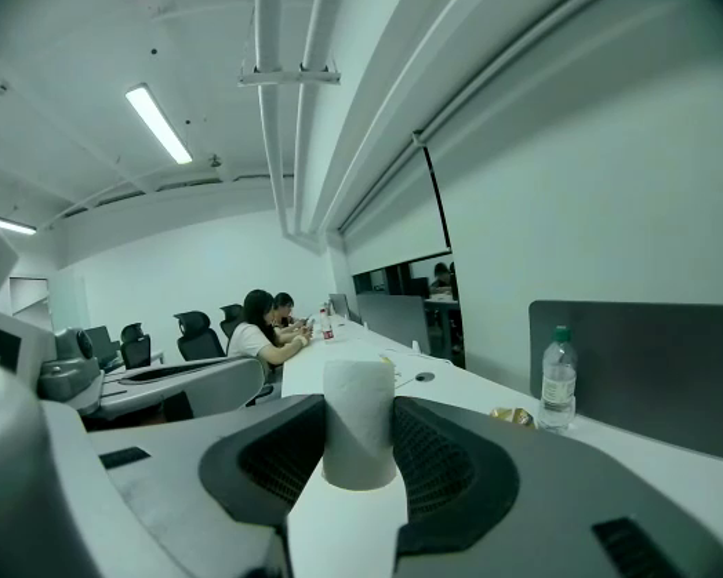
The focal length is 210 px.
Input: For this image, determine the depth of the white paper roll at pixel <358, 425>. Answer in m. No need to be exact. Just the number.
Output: 0.1
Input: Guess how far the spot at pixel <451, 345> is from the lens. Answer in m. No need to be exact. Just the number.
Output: 2.3
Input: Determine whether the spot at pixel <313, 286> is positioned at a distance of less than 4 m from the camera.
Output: Yes.
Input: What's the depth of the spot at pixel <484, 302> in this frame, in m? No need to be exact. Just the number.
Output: 0.8
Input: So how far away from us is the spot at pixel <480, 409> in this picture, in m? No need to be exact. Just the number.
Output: 0.4
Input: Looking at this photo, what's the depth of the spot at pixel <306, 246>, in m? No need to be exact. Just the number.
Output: 3.3
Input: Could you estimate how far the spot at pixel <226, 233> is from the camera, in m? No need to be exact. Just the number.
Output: 3.0
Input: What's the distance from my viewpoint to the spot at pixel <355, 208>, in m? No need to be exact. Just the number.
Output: 1.9
